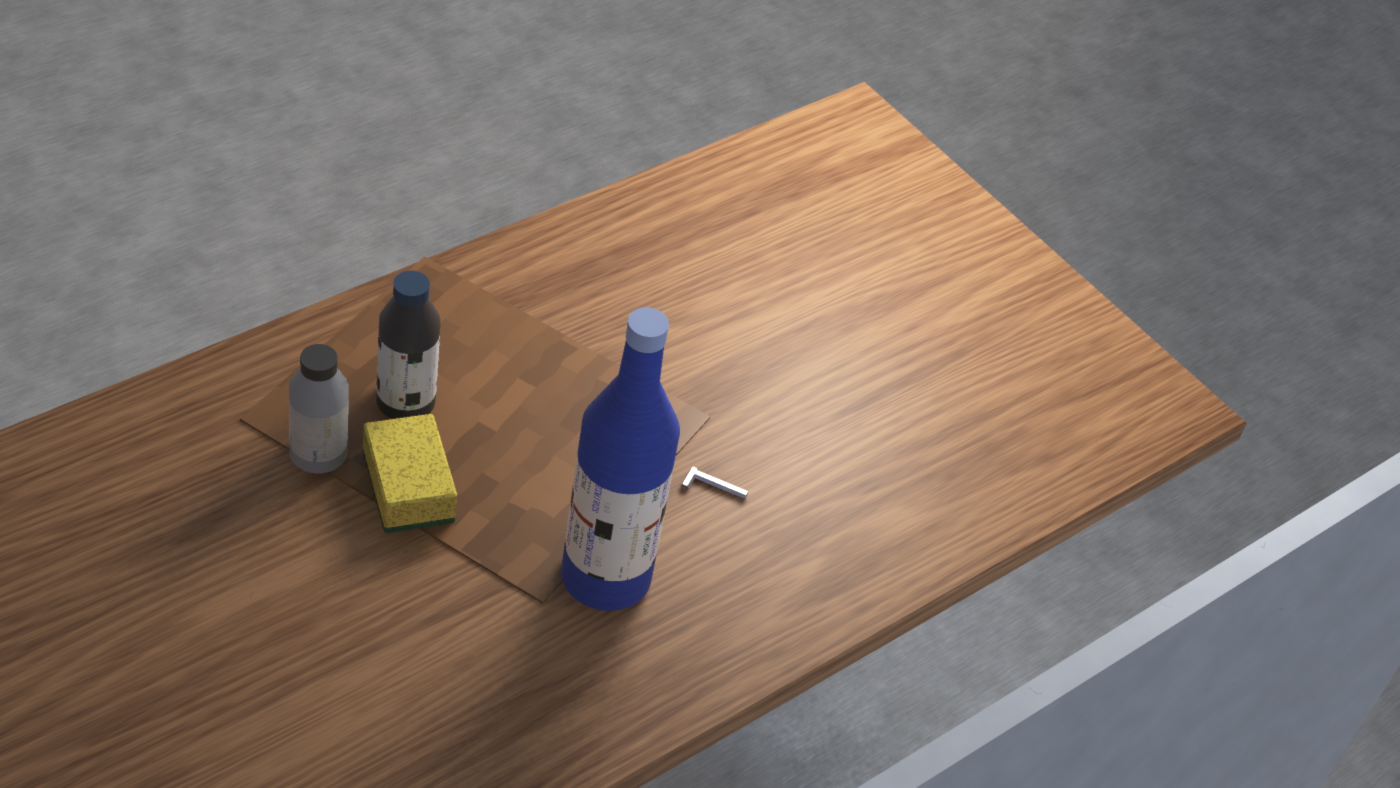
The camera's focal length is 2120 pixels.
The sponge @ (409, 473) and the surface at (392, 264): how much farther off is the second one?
118cm

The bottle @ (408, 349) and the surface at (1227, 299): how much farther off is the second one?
134cm

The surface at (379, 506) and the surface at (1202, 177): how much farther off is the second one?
154cm

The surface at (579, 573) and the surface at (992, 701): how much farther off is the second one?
86cm

